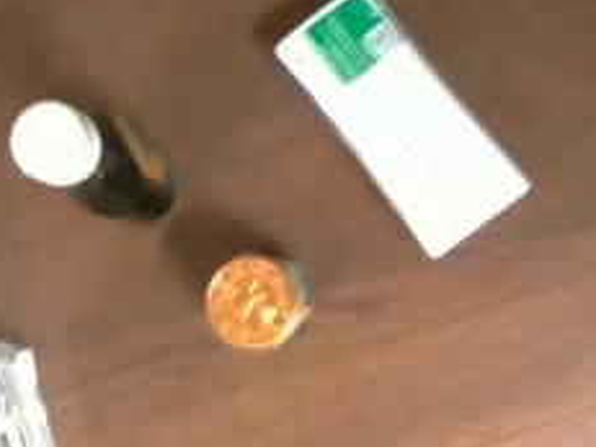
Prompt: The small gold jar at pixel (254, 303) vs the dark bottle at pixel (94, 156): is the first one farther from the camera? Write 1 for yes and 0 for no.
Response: 1

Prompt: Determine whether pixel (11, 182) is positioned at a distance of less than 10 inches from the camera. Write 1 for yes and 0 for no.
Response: 0

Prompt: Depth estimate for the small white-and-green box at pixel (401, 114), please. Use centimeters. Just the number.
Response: 38.7

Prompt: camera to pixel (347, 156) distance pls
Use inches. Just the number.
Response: 16.4

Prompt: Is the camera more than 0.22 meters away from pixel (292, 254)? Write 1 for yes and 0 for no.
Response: 1

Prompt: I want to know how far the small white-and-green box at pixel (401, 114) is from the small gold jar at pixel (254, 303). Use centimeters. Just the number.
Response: 11.0

